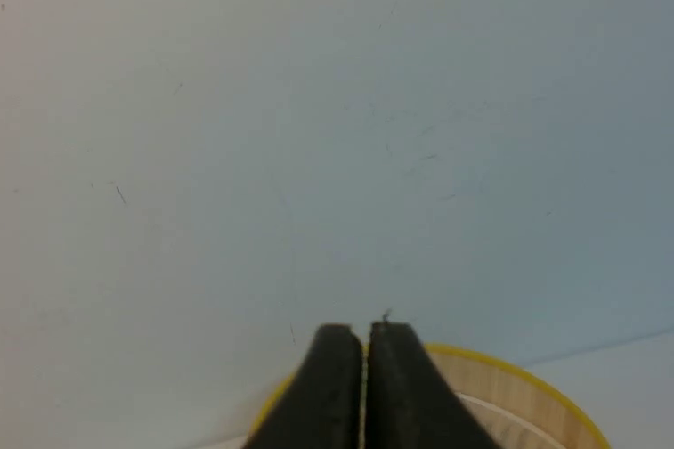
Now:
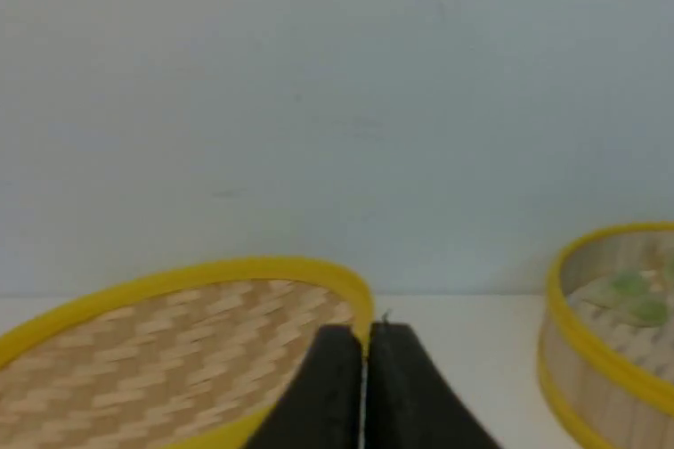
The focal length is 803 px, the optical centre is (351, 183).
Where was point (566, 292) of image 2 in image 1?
hidden
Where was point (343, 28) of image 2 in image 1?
[8, 228]
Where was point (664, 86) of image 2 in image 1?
[345, 228]
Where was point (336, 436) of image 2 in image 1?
on the gripper
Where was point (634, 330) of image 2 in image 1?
out of view
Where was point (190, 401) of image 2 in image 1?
out of view
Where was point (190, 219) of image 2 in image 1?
out of view
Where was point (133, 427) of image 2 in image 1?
out of view
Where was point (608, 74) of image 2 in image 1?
[292, 226]
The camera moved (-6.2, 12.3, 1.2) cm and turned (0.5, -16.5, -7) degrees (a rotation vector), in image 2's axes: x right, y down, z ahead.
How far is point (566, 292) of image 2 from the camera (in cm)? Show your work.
Match in image 1: hidden, so can't triangulate
Depth: about 59.2 cm
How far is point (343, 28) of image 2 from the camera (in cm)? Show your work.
Match in image 1: (8, 228)
Lens distortion: small
Corrected for the turn = (8, 228) rotated by (-0.5, 16.5, 7) degrees = (254, 206)
Shift in y = 206 - 28 = 178 px
Pixels from centre = 206 - 183 = 23 px
Depth = (focal length * move down - pixels from centre * move ahead) / shift = (803 * 12.3 - 23 * 1.2) / 178 = (9876.9 - 27.6) / 178 = 9849.3 / 178 = 55.3 cm
